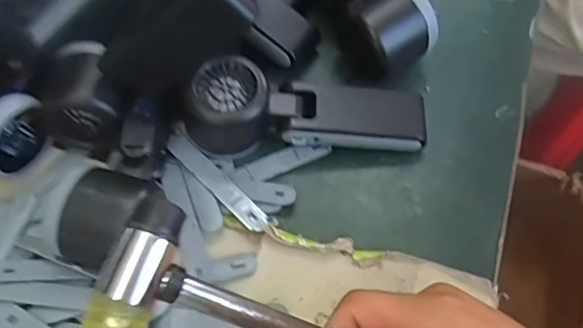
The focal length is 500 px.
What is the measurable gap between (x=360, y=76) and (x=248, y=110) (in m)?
0.101

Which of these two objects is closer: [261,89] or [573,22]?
[261,89]

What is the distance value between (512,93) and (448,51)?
6.1 cm

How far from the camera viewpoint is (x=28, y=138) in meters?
0.347

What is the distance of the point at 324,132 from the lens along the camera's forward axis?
1.112 ft

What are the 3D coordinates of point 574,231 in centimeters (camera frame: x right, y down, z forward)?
(45.2, 10.7, 80.2)

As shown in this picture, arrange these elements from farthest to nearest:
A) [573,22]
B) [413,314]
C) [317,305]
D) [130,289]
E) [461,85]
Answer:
[573,22] → [461,85] → [317,305] → [413,314] → [130,289]

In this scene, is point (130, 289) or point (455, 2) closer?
point (130, 289)

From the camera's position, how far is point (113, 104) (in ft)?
1.096

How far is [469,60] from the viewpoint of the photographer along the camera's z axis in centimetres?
39.7

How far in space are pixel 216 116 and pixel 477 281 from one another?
0.195m

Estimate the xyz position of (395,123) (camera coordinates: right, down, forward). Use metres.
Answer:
(0.071, -0.028, 0.344)

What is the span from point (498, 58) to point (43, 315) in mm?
366

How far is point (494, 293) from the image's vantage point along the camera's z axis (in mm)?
312

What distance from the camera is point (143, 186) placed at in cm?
31.2

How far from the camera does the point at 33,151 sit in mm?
354

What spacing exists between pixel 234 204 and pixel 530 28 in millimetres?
274

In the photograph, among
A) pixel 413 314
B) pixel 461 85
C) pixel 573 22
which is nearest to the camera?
pixel 413 314

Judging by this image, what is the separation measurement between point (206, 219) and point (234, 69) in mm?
102

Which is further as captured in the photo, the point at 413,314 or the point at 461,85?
the point at 461,85

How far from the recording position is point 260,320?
0.222 meters

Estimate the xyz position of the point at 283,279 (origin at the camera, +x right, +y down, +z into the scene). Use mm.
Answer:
(-5, 74, 321)

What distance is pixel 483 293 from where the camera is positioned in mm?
312
